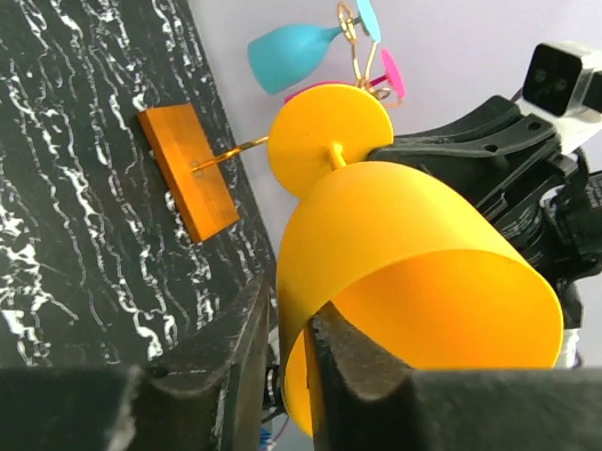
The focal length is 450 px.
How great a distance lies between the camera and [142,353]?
54.9cm

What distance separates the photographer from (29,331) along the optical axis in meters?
0.43

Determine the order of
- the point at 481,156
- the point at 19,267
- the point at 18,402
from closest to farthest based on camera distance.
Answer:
the point at 18,402 → the point at 481,156 → the point at 19,267

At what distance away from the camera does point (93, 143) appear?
568 millimetres

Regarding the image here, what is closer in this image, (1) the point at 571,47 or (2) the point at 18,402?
(2) the point at 18,402

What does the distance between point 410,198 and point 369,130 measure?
0.412ft

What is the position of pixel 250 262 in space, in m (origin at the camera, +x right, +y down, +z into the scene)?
(-0.092, 0.067, 0.820)

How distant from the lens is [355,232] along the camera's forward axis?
13.1 centimetres

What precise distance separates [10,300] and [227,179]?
45.4cm

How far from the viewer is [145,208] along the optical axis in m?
0.62

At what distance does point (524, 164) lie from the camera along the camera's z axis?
285mm

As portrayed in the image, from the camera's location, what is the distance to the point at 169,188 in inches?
26.46

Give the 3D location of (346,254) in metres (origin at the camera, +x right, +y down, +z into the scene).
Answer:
(0.013, 0.008, 0.125)

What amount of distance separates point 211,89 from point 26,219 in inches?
19.17

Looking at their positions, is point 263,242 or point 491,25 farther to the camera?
point 263,242

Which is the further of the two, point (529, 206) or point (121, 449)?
point (529, 206)

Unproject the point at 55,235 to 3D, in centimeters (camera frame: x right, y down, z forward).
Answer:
(-27.2, 1.1, 48.7)

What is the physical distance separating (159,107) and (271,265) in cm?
36.5

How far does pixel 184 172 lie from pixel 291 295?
58.6 centimetres

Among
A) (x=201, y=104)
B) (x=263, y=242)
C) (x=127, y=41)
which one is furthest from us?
(x=263, y=242)

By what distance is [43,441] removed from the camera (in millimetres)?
30

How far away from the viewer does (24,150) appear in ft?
1.58

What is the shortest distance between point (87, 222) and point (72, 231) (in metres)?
0.03
